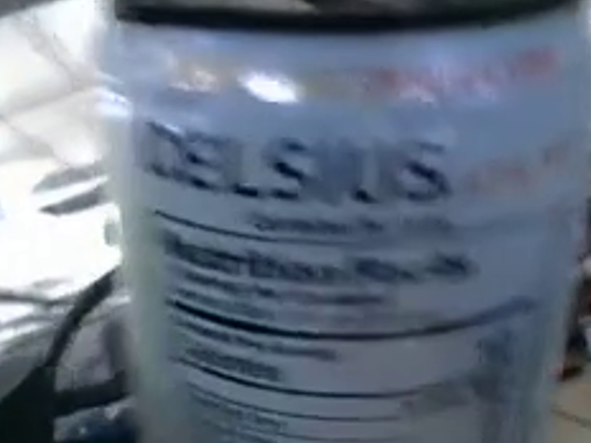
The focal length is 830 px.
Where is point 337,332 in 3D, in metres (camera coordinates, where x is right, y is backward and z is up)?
(0.004, -0.077, -0.010)

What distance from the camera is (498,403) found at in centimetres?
8.3

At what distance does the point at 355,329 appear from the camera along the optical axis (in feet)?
0.253

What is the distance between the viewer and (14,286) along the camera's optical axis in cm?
470.9

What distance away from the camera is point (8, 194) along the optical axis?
4782 millimetres

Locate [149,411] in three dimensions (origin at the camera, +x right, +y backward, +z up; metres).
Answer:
(-0.016, -0.088, -0.020)

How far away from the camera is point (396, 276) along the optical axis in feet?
0.247

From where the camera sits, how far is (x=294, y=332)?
0.254 feet

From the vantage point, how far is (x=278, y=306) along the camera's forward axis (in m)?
0.077

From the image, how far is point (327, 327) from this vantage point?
0.077 m

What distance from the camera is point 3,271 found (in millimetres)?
4698

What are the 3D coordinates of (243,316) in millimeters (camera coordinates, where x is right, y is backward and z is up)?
(-5, -78, -9)
